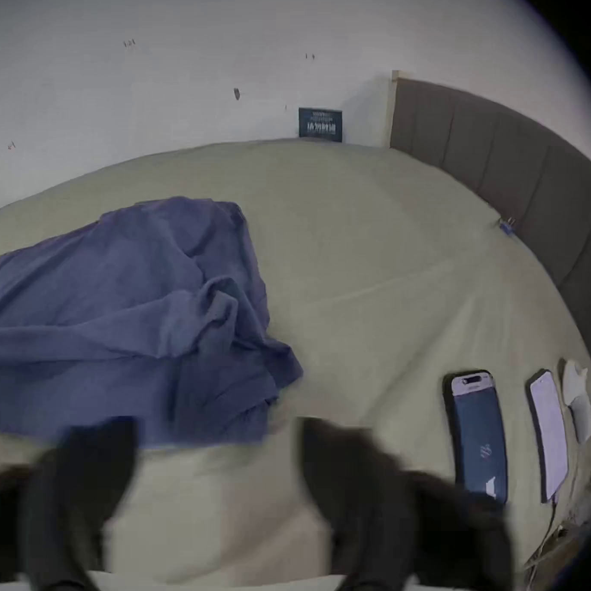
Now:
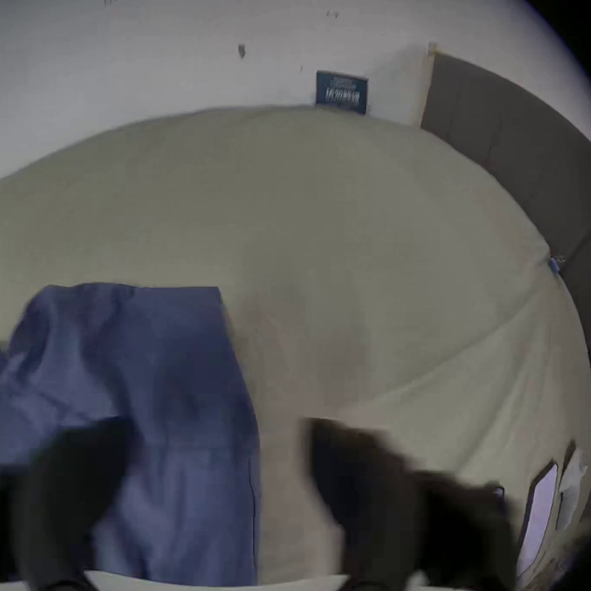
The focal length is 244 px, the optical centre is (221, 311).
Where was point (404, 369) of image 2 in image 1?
[364, 280]
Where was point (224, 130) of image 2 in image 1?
[224, 159]
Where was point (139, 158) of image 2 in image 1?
[159, 179]
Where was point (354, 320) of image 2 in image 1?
[323, 255]
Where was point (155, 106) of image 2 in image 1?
[164, 142]
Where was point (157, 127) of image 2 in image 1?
[169, 158]
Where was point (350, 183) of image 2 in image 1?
[320, 187]
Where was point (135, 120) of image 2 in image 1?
[147, 153]
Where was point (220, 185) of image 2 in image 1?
[225, 193]
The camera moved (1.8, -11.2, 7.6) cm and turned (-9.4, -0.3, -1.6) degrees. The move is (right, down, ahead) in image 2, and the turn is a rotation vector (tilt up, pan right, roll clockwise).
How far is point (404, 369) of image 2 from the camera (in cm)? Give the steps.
Same point in image 1: (364, 280)
Lens distortion: too large to triangulate
Depth ≈ 15.0 cm
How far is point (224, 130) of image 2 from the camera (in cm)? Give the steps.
Same point in image 1: (224, 159)
Lens distortion: too large to triangulate
Depth ≈ 41.0 cm
